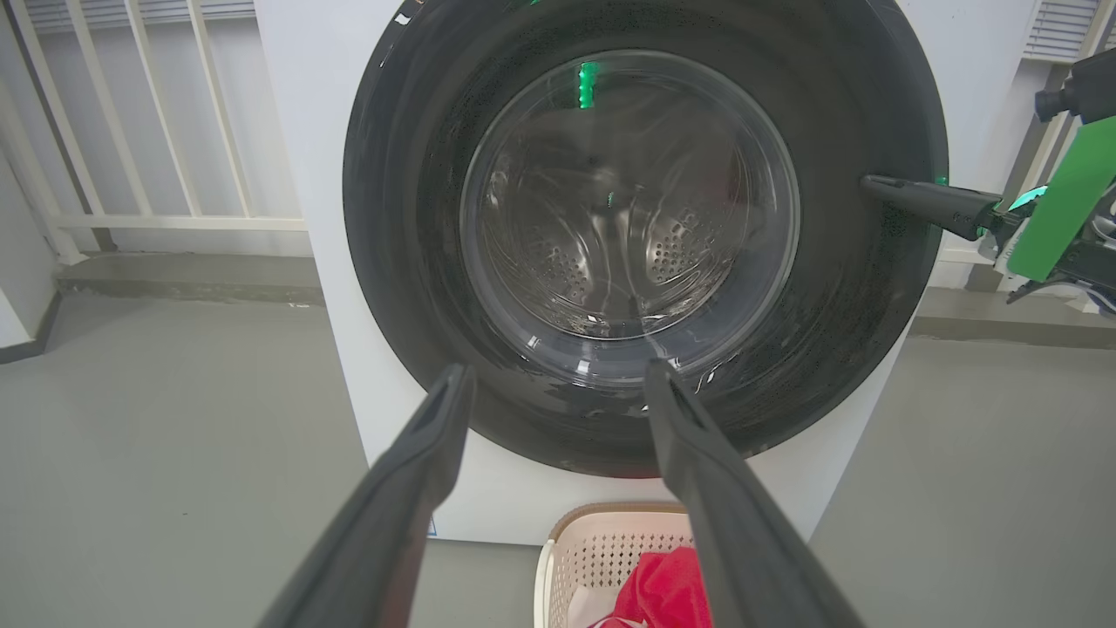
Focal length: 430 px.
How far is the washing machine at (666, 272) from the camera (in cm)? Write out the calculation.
True size ≈ 53.7 cm
Opposite edges: (320, 272), (929, 272)
Size in pixels = 929 - 320 = 609 px
Depth = focal length · true size / size in pixels = 430 · 53.7 / 609 = 37.9 cm
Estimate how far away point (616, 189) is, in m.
0.390
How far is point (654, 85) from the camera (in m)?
0.327
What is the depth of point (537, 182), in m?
0.391
